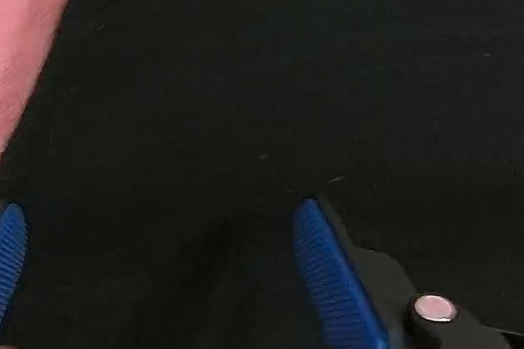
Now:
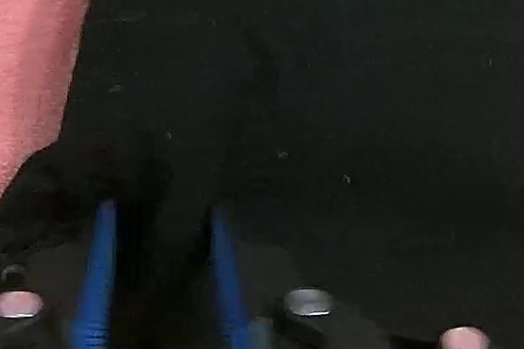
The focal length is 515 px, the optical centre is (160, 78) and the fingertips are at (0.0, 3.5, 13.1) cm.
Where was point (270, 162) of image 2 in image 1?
[252, 167]
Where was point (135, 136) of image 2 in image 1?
[112, 151]
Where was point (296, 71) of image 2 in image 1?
[280, 76]
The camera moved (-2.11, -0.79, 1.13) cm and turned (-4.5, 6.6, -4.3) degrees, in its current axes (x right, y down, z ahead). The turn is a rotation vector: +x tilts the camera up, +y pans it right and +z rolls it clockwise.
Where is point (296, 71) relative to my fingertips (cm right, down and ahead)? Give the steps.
Same point in image 1: (280, 76)
Lens distortion: small
Corrected for the turn = (280, 76) rotated by (4.5, -6.6, 4.3) degrees = (220, 43)
Parallax in x = 220 - 296 = -76 px
Pixels from centre = 220 - 160 = 60 px
Depth = (focal length · move right - pixels from centre · move ahead) / parallax = (515 · (-2.11) - 60 · 1.13) / (-76) = (-1086.65 - 67.8) / (-76) = -1154.45 / (-76) = 15.2 cm
Right of the camera = (x - centre x) · depth / focal length = (296 - 160) · 15.2 / 515 = 4.0 cm
Down from the camera = (y - centre y) · depth / focal length = (71 - 78) · 15.2 / 515 = -0.2 cm
Offset = (right, down, depth) - fingertips = (4.0, -0.2, 15.2) - (0.0, 3.5, 13.1) = (4.0, -3.7, 2.1) cm
Between the fingers? no
